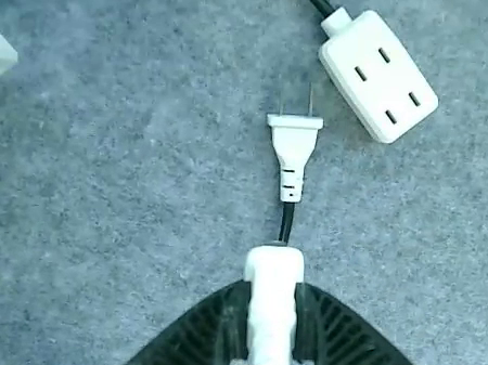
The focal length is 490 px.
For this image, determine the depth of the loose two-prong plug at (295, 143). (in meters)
0.214 meters

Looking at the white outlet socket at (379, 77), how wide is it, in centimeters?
3.1 centimeters

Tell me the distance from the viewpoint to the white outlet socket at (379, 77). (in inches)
7.9 inches

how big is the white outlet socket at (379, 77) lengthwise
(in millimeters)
57 millimeters

